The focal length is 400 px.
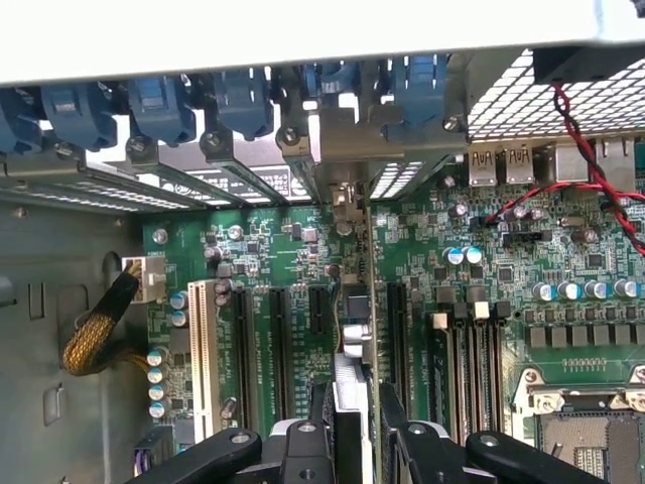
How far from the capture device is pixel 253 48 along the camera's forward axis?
6.1 cm

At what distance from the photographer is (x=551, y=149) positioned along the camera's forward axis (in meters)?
0.180

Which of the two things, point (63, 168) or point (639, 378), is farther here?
point (639, 378)

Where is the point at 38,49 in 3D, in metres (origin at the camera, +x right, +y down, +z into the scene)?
(-0.045, -0.031, 0.062)

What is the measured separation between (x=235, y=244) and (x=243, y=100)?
13.3 cm

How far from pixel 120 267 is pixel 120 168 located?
10.3 centimetres

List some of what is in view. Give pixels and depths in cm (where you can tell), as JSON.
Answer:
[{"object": "CPU socket", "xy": [586, 434], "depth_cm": 20.1}, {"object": "gpu", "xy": [355, 303]}, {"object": "green motherboard", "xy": [262, 237], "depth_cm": 21.4}]

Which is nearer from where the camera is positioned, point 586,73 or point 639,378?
point 586,73

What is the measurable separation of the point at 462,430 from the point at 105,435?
177 millimetres

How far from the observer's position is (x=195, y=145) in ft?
0.360

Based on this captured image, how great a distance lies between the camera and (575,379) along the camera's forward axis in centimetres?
20.4

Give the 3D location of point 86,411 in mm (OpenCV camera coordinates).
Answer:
(-105, 74, 175)

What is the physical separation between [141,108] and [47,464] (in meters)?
0.147

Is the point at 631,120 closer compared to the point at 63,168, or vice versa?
the point at 63,168

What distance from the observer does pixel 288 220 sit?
0.699 feet

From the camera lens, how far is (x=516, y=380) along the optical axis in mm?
206

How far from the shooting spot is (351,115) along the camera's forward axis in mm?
102

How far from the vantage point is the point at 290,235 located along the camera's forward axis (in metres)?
0.213
